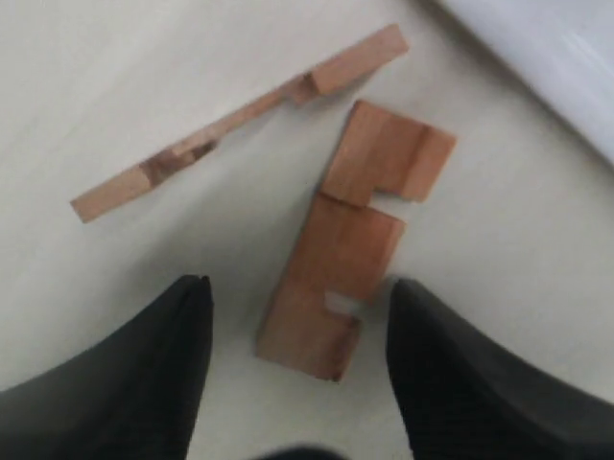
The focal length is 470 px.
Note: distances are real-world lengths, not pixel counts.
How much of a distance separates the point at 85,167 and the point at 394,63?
8.1 centimetres

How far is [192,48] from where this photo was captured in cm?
11.1

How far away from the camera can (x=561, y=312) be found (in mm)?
126

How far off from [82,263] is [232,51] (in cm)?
6.9

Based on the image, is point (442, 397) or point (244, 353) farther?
point (244, 353)

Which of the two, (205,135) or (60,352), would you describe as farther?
(60,352)

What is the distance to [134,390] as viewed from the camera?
0.224 feet

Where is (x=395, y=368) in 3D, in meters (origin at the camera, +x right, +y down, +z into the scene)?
(0.021, 0.038, 0.112)

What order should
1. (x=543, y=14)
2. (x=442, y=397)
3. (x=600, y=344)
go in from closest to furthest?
(x=442, y=397)
(x=543, y=14)
(x=600, y=344)

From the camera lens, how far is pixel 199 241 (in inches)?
4.92

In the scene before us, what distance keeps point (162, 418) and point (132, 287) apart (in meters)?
0.053

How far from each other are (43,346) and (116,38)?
0.088 metres

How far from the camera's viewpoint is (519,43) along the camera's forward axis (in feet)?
0.345

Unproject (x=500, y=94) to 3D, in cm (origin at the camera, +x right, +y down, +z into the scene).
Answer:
(4.5, -2.7, 11.1)

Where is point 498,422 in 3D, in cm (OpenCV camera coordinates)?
(2.5, 2.7, 6.1)

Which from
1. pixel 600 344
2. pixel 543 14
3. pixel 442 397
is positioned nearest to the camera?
pixel 442 397

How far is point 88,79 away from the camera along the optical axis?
0.376 feet

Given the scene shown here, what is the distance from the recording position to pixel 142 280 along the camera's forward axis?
129 millimetres

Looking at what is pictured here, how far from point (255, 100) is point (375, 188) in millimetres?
36

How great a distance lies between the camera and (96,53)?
113 mm

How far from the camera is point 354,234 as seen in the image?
0.399ft

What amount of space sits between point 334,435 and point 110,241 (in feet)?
0.278
